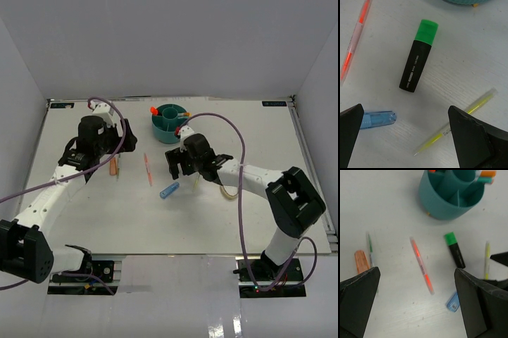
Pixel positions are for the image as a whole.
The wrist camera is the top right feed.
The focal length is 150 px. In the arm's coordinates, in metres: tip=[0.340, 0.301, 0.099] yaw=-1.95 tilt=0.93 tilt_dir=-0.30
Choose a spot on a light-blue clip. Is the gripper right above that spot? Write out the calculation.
Light-blue clip: at (377, 119)
Going straight down, the gripper lands at: (412, 105)
Gap right in the image ≈ -0.051 m
Gap up in the image ≈ -0.020 m
Image right, in the arm's axes = (cos(yaw), sin(yaw)) = (cos(-1.95), sin(-1.95)) = (-0.370, -0.929)
Image up, in the arm's axes = (-sin(yaw), cos(yaw)) = (0.929, -0.370)
Move = gap right × image right + gap up × image up = -0.051 × (-0.370, -0.929) + (-0.020) × (0.929, -0.370) = (0.000, 0.055) m
New position = tip + move = (0.340, 0.301) + (0.000, 0.055) = (0.340, 0.356) m
Length of the move = √(0.000² + 0.055²) = 0.055 m
Lined up (within 0.02 m)? 0.055 ≥ 0.02, so no
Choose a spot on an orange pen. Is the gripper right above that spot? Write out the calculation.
Orange pen: at (354, 41)
Going straight down, the gripper lands at: (412, 105)
Gap right in the image ≈ -0.091 m
Gap up in the image ≈ 0.098 m
Image right, in the arm's axes = (cos(yaw), sin(yaw)) = (cos(-1.95), sin(-1.95)) = (-0.370, -0.929)
Image up, in the arm's axes = (-sin(yaw), cos(yaw)) = (0.929, -0.370)
Move = gap right × image right + gap up × image up = -0.091 × (-0.370, -0.929) + 0.098 × (0.929, -0.370) = (0.125, 0.048) m
New position = tip + move = (0.340, 0.301) + (0.125, 0.048) = (0.465, 0.349) m
Length of the move = √(0.125² + 0.048²) = 0.134 m
Lined up (within 0.02 m)? 0.134 ≥ 0.02, so no
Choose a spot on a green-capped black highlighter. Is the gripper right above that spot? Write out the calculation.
Green-capped black highlighter: at (417, 71)
Going straight down, the gripper lands at: (412, 105)
Gap right in the image ≈ 0.009 m
Gap up in the image ≈ 0.049 m
Image right, in the arm's axes = (cos(yaw), sin(yaw)) = (cos(-1.95), sin(-1.95)) = (-0.370, -0.929)
Image up, in the arm's axes = (-sin(yaw), cos(yaw)) = (0.929, -0.370)
Move = gap right × image right + gap up × image up = 0.009 × (-0.370, -0.929) + 0.049 × (0.929, -0.370) = (0.042, -0.026) m
New position = tip + move = (0.340, 0.301) + (0.042, -0.026) = (0.382, 0.275) m
Length of the move = √(0.042² + (-0.026)²) = 0.049 m
Lined up (within 0.02 m)? 0.049 ≥ 0.02, so no
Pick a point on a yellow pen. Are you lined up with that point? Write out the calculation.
Yellow pen: at (475, 108)
Going straight down, the gripper lands at: (412, 105)
Gap right in the image ≈ 0.094 m
Gap up in the image ≈ -0.003 m
Image right, in the arm's axes = (cos(yaw), sin(yaw)) = (cos(-1.95), sin(-1.95)) = (-0.370, -0.929)
Image up, in the arm's axes = (-sin(yaw), cos(yaw)) = (0.929, -0.370)
Move = gap right × image right + gap up × image up = 0.094 × (-0.370, -0.929) + (-0.003) × (0.929, -0.370) = (-0.038, -0.086) m
New position = tip + move = (0.340, 0.301) + (-0.038, -0.086) = (0.302, 0.215) m
Length of the move = √((-0.038)² + (-0.086)²) = 0.094 m
Lined up (within 0.02 m)? 0.094 ≥ 0.02, so no
